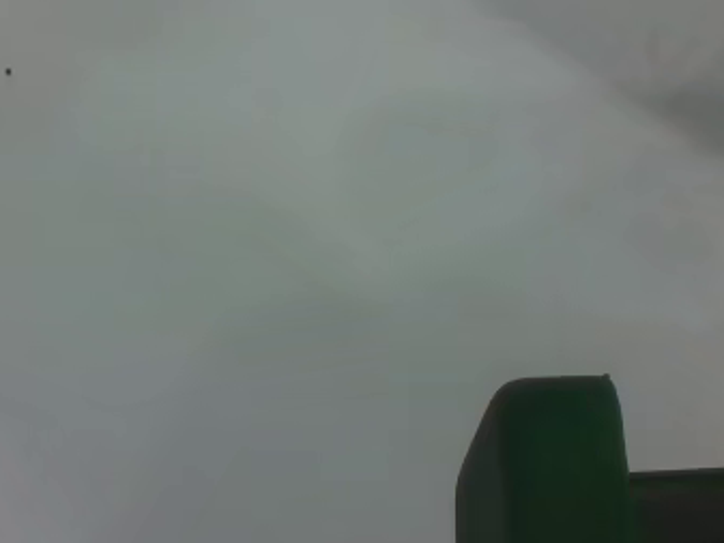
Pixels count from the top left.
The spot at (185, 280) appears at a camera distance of 34.4 centimeters.
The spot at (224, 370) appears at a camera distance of 33.0 centimeters.
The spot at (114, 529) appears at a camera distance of 31.3 centimeters.
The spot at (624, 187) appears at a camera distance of 34.3 centimeters.
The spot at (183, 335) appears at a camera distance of 33.6 centimeters.
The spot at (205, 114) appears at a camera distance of 36.8 centimeters.
